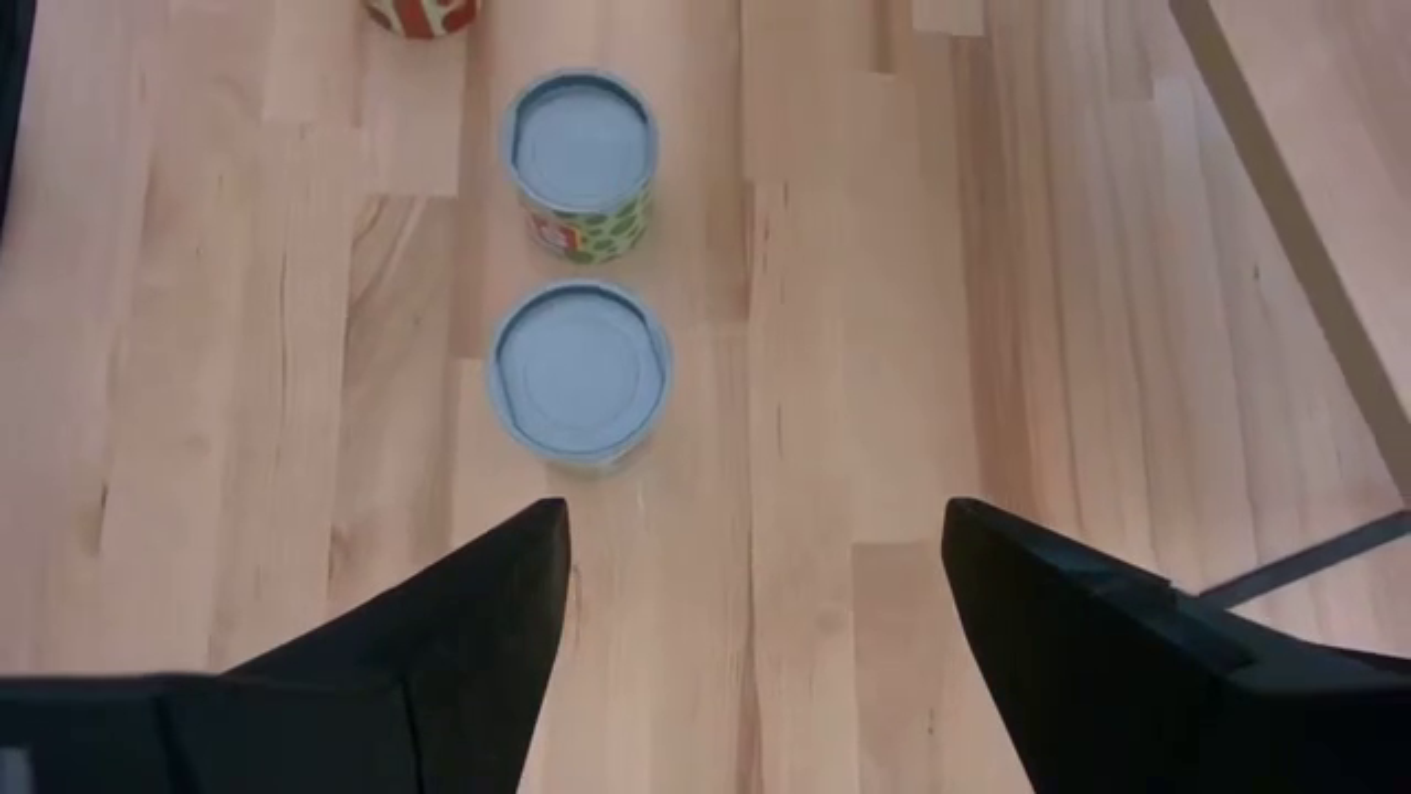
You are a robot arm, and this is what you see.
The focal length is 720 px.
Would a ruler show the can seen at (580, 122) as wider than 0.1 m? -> No
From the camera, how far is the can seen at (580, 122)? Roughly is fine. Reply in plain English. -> Maybe 0.30 m.
